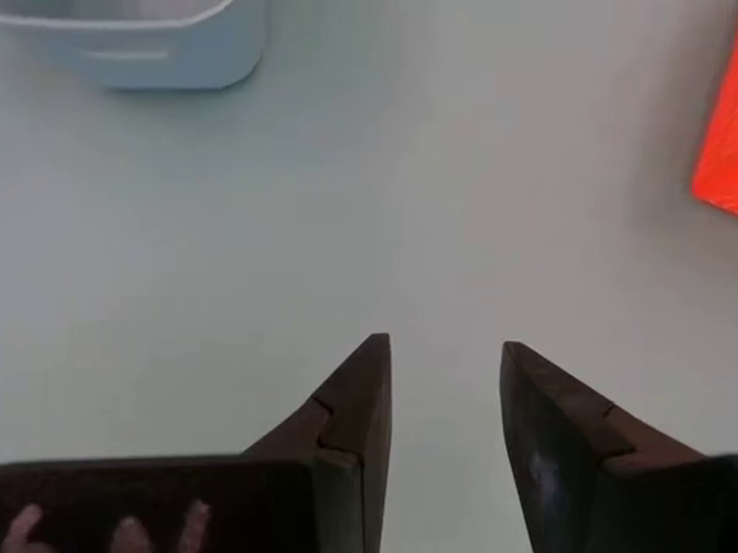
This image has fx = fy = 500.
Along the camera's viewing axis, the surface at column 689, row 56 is twenty-four centimetres out.
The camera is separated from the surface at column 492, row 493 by twenty-one centimetres.
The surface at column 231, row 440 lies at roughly twenty-two centimetres from the camera.
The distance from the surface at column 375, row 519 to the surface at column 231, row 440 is fifteen centimetres.
